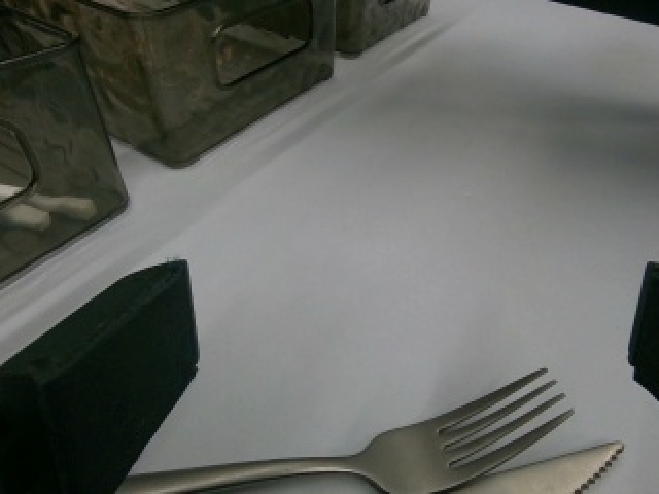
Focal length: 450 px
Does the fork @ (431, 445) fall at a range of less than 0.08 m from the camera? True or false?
false

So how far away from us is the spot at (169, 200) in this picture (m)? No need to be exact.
0.23 m

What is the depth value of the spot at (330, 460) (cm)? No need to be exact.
14 cm

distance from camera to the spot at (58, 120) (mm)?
177 mm

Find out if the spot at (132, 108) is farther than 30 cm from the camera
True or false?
false

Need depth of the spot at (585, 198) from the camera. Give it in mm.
240 mm

